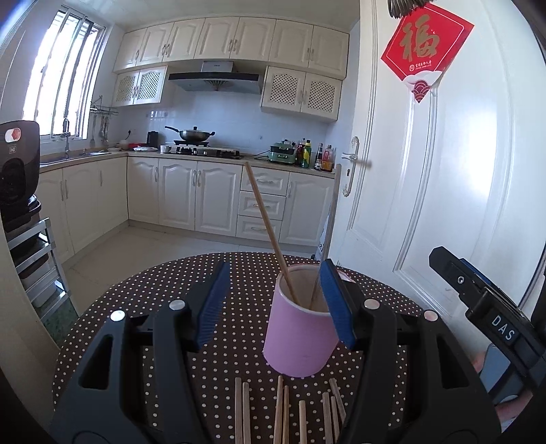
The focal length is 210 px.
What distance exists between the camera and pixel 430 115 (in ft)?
1.263

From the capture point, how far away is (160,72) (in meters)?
1.590

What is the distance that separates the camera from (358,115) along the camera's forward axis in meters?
0.742

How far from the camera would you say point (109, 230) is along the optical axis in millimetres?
1487

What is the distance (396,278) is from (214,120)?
84.13 inches

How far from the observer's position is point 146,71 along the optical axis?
1567mm

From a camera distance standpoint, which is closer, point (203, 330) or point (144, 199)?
point (203, 330)

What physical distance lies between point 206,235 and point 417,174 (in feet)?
5.800

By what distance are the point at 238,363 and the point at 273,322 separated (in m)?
0.076

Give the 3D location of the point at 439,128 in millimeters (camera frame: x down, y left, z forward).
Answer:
(-198, -399, 367)

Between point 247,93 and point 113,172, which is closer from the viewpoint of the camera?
point 113,172

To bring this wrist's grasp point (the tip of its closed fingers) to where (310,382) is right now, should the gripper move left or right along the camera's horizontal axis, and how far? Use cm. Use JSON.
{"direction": "right", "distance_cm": 3.8}

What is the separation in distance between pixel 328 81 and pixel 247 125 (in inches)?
36.93

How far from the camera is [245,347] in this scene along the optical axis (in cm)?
21.1

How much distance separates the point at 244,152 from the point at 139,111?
1.435m

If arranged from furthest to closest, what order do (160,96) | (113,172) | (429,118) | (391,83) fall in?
(160,96) > (113,172) > (391,83) > (429,118)

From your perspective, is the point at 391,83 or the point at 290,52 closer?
the point at 391,83

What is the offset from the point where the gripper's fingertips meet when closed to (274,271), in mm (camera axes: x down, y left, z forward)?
(78, 0, 255)

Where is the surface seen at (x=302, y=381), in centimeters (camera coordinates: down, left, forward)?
(18.3, -3.0, 17.0)

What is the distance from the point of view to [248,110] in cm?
200.6

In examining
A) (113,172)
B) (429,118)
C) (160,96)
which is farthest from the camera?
(160,96)

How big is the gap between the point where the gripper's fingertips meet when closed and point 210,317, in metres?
0.061

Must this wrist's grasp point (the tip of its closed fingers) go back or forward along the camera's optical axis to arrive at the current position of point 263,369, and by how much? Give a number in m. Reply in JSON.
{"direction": "forward", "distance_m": 0.052}

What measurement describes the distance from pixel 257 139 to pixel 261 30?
3.828ft

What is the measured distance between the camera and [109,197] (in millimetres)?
1427

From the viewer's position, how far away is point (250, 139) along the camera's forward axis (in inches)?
82.65

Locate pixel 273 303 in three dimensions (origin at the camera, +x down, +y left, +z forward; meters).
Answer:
(0.084, 0.001, 0.178)
